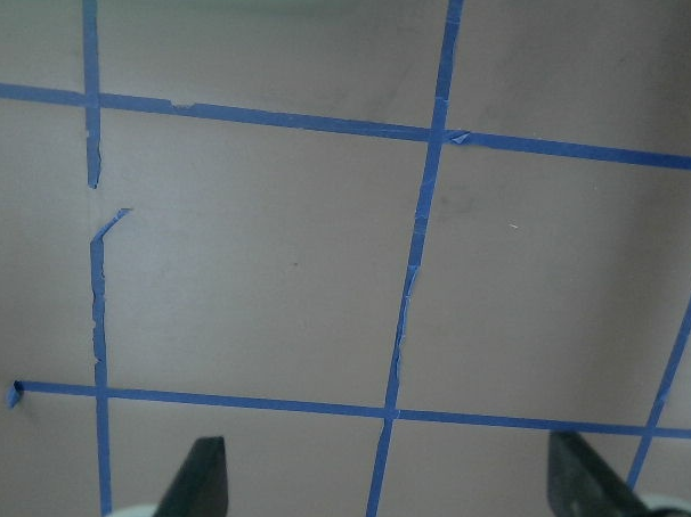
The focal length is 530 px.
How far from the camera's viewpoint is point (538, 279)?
424 mm

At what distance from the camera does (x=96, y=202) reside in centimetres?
38.9

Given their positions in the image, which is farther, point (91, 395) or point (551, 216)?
point (91, 395)

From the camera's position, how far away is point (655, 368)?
45.5cm

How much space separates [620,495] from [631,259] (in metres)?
0.356

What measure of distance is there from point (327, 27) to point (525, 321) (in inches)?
10.78

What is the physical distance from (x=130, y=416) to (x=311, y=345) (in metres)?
0.168

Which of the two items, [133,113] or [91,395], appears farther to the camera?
[91,395]

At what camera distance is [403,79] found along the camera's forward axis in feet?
1.212

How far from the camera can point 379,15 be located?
35.5 cm

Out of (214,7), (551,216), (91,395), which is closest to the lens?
(214,7)

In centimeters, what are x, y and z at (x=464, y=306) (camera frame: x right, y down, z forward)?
(9.6, 3.9, 42.9)

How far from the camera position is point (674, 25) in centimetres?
36.4

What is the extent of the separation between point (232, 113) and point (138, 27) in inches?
3.18

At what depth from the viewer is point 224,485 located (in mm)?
144

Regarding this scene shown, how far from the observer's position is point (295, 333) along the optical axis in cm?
43.1

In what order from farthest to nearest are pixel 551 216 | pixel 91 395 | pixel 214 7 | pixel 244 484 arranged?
pixel 244 484 > pixel 91 395 > pixel 551 216 > pixel 214 7

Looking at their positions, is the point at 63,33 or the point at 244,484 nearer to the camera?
the point at 63,33

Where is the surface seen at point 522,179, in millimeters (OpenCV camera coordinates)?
(133, -59, 396)

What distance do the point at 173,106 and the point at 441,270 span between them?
233mm

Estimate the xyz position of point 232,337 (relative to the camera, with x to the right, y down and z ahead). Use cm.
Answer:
(-9.2, 6.4, 43.0)

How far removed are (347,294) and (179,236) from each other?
0.448ft

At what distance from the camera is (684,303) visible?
436 millimetres
